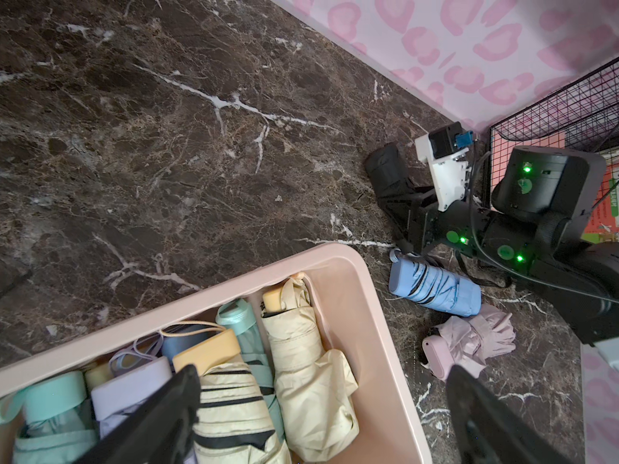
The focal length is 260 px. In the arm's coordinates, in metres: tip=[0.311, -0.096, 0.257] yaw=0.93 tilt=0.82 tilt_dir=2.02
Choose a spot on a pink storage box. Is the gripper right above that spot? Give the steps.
Pink storage box: at (241, 286)
Where the gripper would land: (239, 327)
Offset right in the image ≈ -0.014 m
Offset up in the image ≈ 0.034 m
Image right, in the arm's axes = (cos(yaw), sin(yaw)) = (cos(0.93), sin(0.93)) = (0.598, 0.802)
Image up, in the arm's axes = (-sin(yaw), cos(yaw)) = (-0.802, 0.598)
Move = offset right · image right + offset up · image up = -0.014 · (0.598, 0.802) + 0.034 · (-0.802, 0.598) = (-0.036, 0.009) m
Target = tip + move = (0.311, -0.096) + (-0.036, 0.009) = (0.275, -0.087) m
Distance to move = √((-0.036)² + 0.009²) = 0.037 m
Lined up (within 0.02 m)? 0.037 ≥ 0.02, so no
